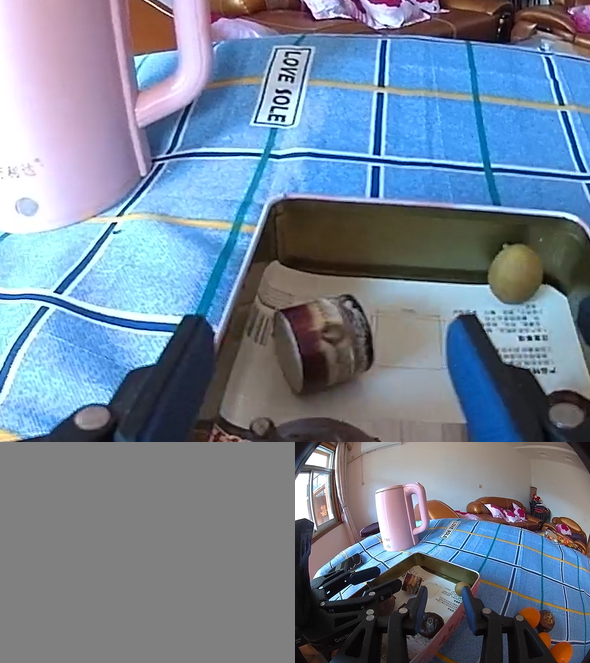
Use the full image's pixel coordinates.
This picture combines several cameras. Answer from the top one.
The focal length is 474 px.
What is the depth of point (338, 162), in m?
0.319
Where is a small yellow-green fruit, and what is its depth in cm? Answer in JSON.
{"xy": [517, 273], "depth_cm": 20.8}
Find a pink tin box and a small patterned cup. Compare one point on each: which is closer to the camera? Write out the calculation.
Pink tin box: pixel (423, 211), depth ~ 21.0 cm
Small patterned cup: pixel (323, 345), depth ~ 16.3 cm
Compare the depths: 16.3 < 21.0
Closer: small patterned cup
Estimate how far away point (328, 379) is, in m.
0.165
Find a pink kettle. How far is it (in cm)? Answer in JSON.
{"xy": [49, 47], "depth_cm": 22.3}
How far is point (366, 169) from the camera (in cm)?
31.5
